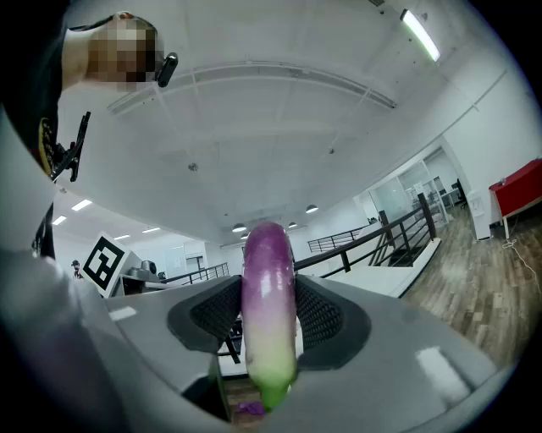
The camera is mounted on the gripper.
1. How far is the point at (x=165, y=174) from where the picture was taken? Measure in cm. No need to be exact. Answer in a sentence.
Along the camera's viewing axis, the point at (x=165, y=174) is 289 centimetres out.
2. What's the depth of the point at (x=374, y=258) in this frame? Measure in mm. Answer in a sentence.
Relative to the camera, the point at (x=374, y=258) sits at a depth of 3344 millimetres.
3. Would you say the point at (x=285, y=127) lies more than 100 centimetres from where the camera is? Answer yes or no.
Yes.
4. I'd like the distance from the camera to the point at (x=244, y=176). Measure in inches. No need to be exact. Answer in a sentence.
In camera coordinates, the point at (x=244, y=176) has a depth of 164 inches.
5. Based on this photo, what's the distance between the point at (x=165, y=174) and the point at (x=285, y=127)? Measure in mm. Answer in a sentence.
Between the point at (x=165, y=174) and the point at (x=285, y=127), the distance is 3487 millimetres.
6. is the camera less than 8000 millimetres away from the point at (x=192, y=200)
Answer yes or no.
Yes.
